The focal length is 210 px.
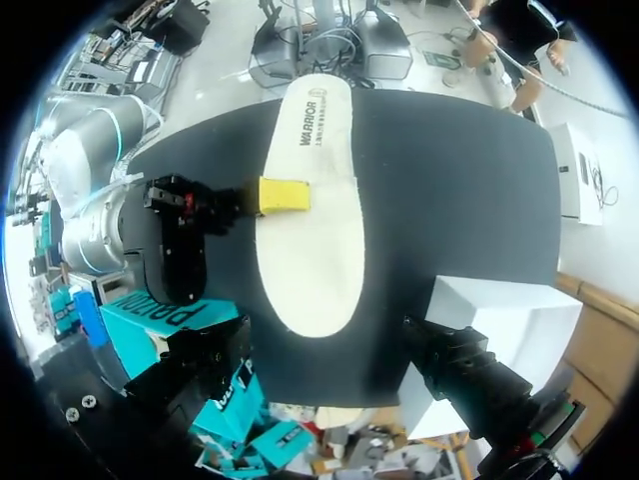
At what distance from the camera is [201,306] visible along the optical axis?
0.359 m

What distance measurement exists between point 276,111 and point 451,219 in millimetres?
369

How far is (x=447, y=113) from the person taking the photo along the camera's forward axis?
0.938 ft

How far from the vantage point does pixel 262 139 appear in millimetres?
334

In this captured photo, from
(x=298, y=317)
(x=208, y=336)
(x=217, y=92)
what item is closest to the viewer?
(x=208, y=336)

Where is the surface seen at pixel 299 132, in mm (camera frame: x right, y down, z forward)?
(-23, -99, 163)

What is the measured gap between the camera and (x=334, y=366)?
1.273 ft

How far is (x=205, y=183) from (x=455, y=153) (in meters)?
0.479

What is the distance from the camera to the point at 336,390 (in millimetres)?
399

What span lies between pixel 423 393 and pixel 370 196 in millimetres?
349

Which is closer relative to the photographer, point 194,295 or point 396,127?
point 194,295

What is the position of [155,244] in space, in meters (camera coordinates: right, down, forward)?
(-0.135, -0.002, 0.128)

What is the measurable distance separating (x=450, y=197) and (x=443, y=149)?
0.285 feet

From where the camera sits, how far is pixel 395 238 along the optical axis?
336mm

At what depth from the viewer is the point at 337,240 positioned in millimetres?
158

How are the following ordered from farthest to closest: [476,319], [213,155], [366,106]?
[213,155]
[366,106]
[476,319]

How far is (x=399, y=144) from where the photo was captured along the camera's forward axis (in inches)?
12.19

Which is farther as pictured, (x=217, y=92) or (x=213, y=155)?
(x=217, y=92)

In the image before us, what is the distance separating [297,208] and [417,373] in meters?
0.368

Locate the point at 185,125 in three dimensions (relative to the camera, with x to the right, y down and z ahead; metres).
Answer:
(-1.004, -0.866, 1.076)

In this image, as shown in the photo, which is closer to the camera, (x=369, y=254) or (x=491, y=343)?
(x=491, y=343)

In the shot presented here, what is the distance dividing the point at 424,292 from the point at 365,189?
209 mm

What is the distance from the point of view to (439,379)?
0.199ft
